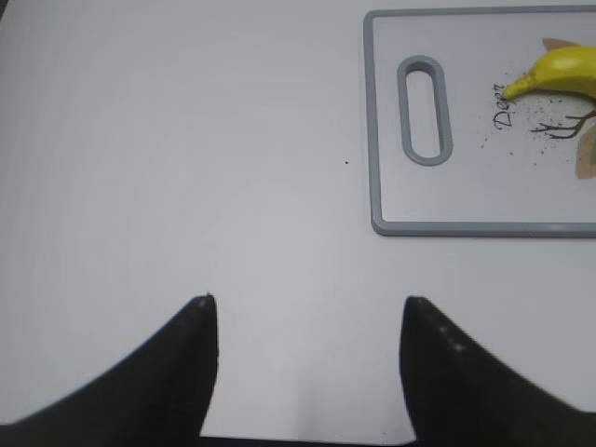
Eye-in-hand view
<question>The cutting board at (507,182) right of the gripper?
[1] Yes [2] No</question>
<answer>1</answer>
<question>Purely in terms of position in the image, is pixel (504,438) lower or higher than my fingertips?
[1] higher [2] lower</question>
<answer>2</answer>
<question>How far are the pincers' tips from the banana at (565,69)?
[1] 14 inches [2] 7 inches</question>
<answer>1</answer>
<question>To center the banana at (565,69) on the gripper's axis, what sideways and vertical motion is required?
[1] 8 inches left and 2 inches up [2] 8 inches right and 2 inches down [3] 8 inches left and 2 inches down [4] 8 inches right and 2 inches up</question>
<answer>4</answer>
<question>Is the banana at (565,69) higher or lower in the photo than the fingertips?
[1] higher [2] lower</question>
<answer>1</answer>
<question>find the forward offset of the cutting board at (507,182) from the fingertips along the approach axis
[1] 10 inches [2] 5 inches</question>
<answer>1</answer>
